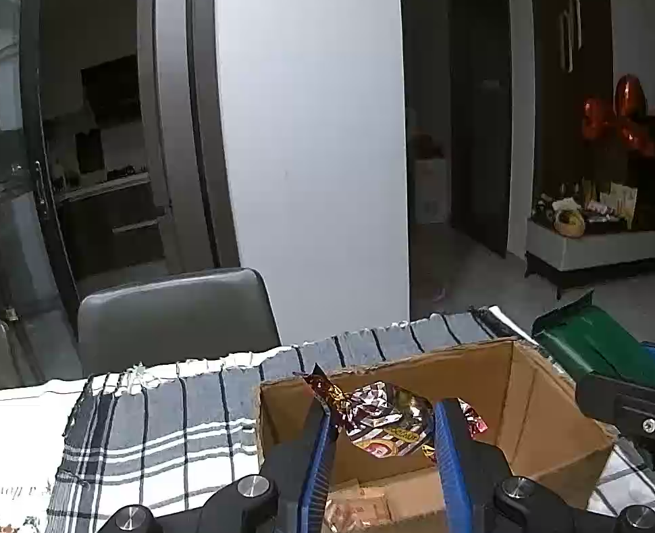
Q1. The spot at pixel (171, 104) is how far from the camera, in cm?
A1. Approximately 132 cm

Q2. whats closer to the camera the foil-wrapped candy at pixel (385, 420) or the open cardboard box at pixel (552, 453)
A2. The foil-wrapped candy

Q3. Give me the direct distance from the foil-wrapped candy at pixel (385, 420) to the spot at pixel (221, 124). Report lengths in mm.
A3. Approximately 1271 mm

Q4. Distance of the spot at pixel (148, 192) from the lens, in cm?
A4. Approximately 305 cm

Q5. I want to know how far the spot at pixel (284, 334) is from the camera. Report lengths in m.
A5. Approximately 1.52 m

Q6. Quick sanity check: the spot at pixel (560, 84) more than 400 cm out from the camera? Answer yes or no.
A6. No

